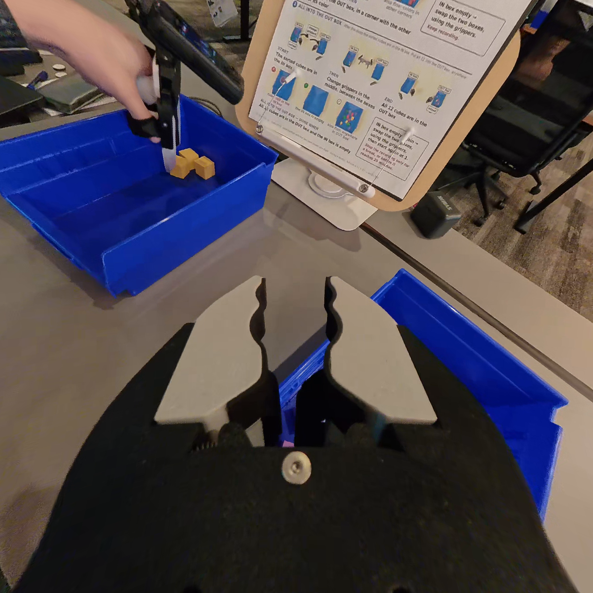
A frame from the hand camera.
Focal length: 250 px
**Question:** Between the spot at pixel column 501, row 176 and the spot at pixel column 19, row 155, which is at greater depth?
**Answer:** The spot at pixel column 501, row 176.

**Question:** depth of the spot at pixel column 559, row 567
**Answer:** About 4.2 cm.

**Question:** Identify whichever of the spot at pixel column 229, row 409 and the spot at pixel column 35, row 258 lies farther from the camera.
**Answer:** The spot at pixel column 35, row 258.

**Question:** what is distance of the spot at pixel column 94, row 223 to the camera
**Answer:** About 37.5 cm.

